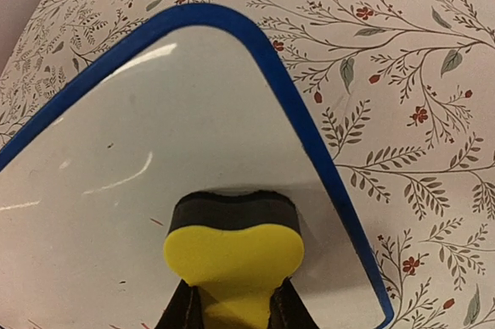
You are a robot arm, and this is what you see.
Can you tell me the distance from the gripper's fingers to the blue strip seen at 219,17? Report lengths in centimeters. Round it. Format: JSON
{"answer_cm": 8}

